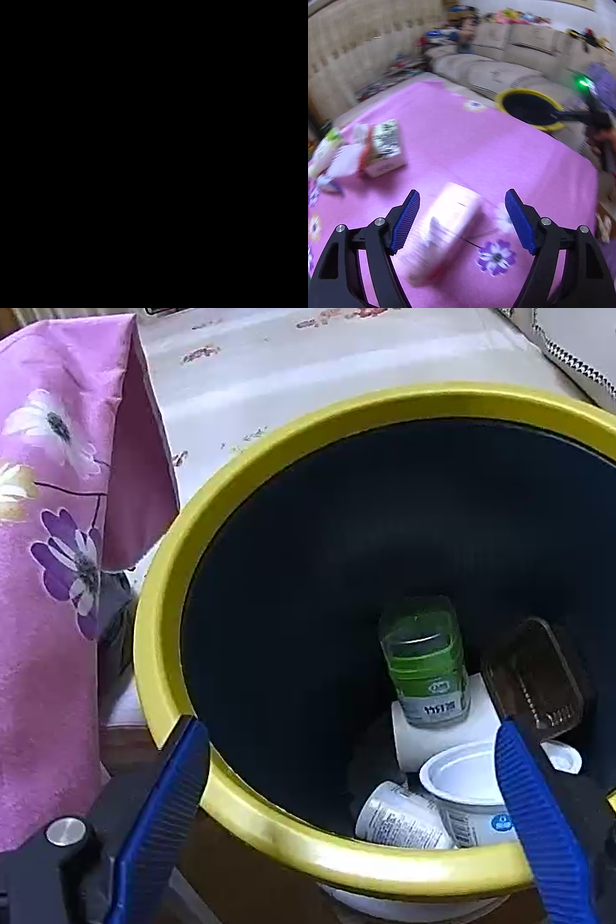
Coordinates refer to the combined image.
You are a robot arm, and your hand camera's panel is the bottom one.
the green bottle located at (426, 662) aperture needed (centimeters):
4.9
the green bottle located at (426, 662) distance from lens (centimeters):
32.1
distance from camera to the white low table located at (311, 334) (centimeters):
150.3
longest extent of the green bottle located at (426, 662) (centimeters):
8.7
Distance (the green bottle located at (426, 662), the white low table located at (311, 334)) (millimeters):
1451
